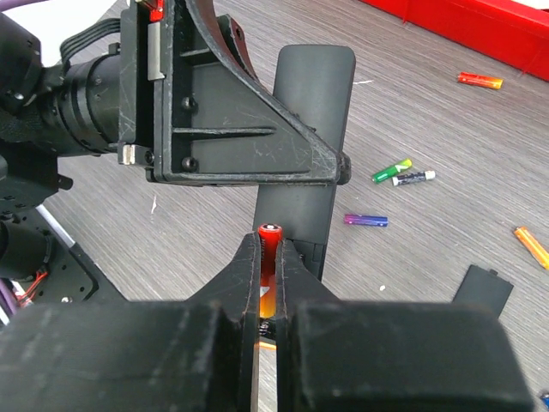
In this image, the depth of the spot at (425, 257) is roughly 0.326 m.
From the viewpoint of this photo, the spot at (202, 255) is 0.376 m away.
Comparing the spot at (296, 160) and the spot at (443, 69), the smaller distance from the camera belongs to the spot at (296, 160).
Seen from the camera, the spot at (219, 45) lies at a depth of 0.154 m.
